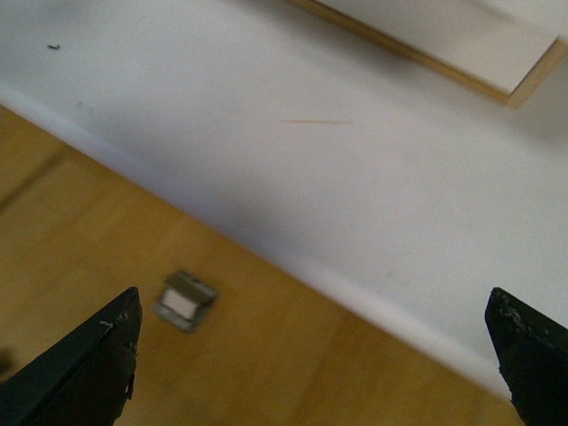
How far does the camera sit from point (428, 97), in centimetres? Leave out the unit. 35.7
Of point (3, 324) and point (61, 397), which one is farther from the camera? point (3, 324)
Range to point (181, 118), in centimetres? Leave out the unit. 31.1
Estimate the distance between the camera and point (419, 25). Give it in centimetres. Leave out the unit. 34.7
For this image, determine the depth of point (4, 229). Give it in centimetres. Leave out the unit. 115.5
